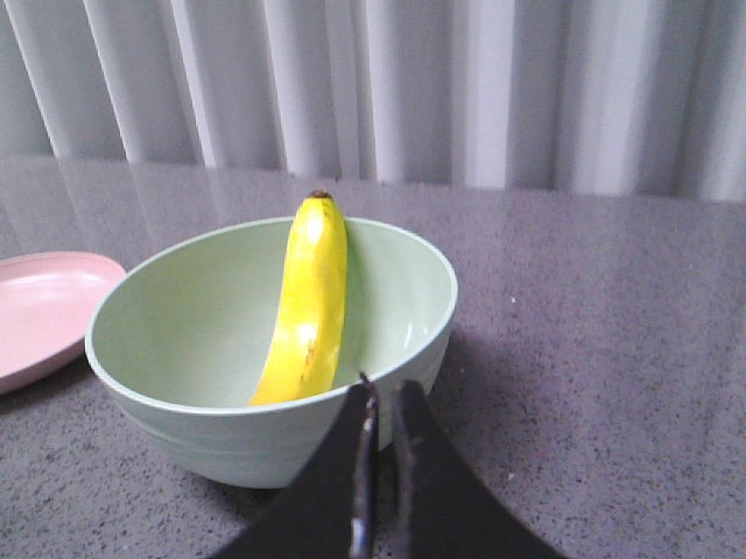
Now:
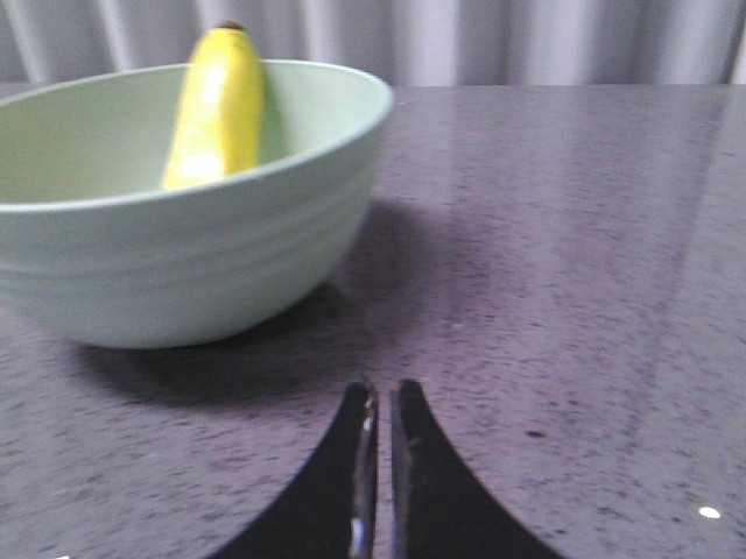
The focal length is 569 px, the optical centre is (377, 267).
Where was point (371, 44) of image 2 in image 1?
[430, 145]
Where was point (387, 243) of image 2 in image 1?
[448, 377]
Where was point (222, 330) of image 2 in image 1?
hidden
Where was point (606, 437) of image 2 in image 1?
out of view
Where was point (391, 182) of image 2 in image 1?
hidden
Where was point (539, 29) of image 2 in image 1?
[587, 143]
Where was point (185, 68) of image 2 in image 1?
[286, 220]
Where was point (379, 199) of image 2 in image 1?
hidden
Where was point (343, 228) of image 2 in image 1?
hidden
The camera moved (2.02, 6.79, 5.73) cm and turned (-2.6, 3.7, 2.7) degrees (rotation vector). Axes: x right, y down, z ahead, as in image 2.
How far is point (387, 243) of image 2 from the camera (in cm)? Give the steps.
Match in image 1: (448, 377)
Lens distortion: small
Without the rotation = (448, 377) rotated by (2.6, -3.7, -2.7) degrees = (415, 347)
Parallax in y = 347 - 243 = 104 px
Pixels from centre = 347 - 267 = 80 px
Depth = (focal length * move down - pixels from centre * move ahead) / parallax = (569 * 6.79 - 80 * 5.73) / 104 = (3863.51 - 458.4) / 104 = 3405.11 / 104 = 32.7 cm
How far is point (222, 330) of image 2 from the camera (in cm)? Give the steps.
Match in image 1: hidden, so can't triangulate
Estimated depth ≈ 21.9 cm
